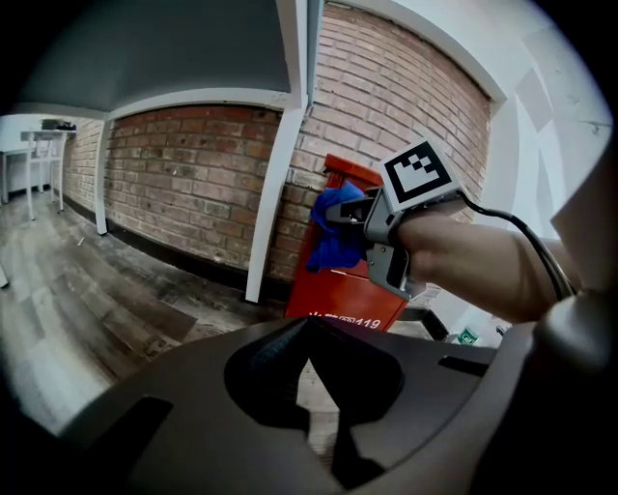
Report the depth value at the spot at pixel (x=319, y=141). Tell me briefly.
41.4 cm from the camera.

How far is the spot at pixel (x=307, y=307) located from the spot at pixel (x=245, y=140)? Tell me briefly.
My estimate is 54.7 cm.

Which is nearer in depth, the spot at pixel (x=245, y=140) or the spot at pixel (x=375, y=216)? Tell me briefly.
The closer one is the spot at pixel (x=375, y=216).

